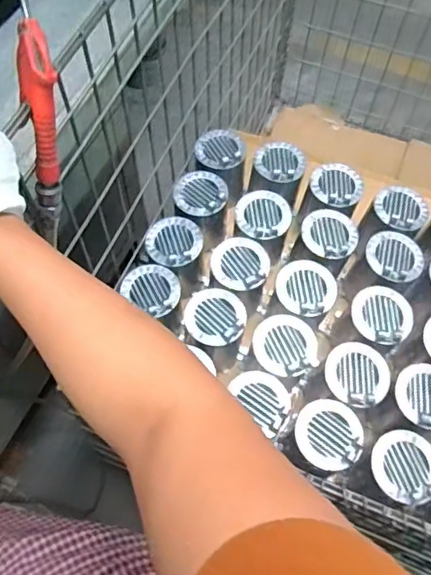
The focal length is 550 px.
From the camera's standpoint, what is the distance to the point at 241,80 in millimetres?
1068

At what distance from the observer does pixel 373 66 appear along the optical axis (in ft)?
4.268

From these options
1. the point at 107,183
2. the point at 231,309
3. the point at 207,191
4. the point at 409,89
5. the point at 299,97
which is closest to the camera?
the point at 107,183

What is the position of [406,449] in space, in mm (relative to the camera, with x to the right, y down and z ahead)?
(243, 205, 712)

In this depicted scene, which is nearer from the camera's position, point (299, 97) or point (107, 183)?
point (107, 183)

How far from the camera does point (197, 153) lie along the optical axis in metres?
0.910

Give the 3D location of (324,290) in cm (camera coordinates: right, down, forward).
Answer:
(15.8, 0.4, 80.1)

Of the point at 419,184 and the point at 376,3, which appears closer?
the point at 376,3

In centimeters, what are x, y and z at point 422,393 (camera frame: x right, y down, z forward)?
(27.6, 14.1, 74.2)

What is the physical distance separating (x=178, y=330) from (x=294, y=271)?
0.665ft

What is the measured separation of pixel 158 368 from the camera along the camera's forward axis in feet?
1.102

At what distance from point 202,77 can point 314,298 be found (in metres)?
0.394

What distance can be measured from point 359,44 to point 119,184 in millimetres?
849

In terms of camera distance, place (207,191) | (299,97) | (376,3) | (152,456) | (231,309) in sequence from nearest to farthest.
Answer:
(152,456), (231,309), (207,191), (376,3), (299,97)

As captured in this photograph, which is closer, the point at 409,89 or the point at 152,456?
the point at 152,456

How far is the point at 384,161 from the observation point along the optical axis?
136.6 centimetres

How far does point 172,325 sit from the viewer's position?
33.94 inches

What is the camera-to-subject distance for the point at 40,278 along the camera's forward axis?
0.386 meters

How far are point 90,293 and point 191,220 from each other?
0.496 m

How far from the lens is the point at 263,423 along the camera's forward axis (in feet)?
2.353

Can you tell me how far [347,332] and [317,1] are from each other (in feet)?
2.614

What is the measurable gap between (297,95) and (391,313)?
0.875 m

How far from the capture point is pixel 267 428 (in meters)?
0.714
